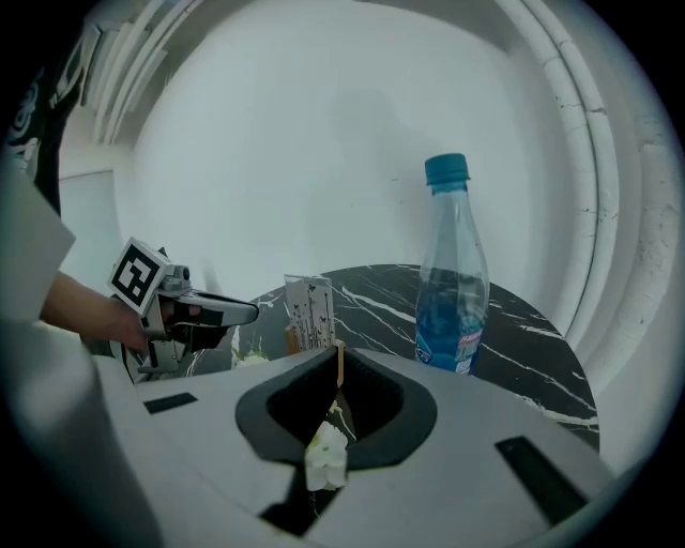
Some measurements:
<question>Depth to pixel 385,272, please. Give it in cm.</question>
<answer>~50.2 cm</answer>
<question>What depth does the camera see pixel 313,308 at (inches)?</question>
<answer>~7.8 in</answer>
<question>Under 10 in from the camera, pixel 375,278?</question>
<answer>no</answer>
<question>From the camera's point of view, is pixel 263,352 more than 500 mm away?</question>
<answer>no</answer>
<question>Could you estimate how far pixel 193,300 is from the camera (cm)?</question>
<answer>~14.5 cm</answer>
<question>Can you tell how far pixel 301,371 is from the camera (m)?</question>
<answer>~0.074 m</answer>
